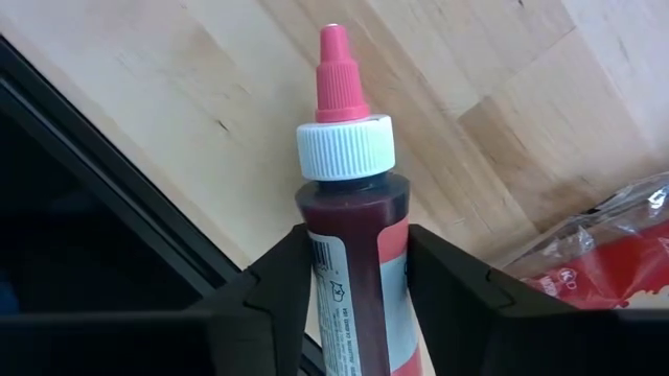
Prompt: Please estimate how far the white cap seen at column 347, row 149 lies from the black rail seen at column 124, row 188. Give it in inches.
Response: around 3.8 inches

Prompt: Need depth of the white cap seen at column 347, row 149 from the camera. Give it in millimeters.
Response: around 86 millimeters

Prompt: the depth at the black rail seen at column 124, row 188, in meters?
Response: around 0.131 meters

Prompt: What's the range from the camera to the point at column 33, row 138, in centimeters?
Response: around 12.5 centimeters

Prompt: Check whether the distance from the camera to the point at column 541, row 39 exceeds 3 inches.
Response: yes

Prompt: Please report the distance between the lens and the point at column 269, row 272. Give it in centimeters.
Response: around 7.3 centimeters

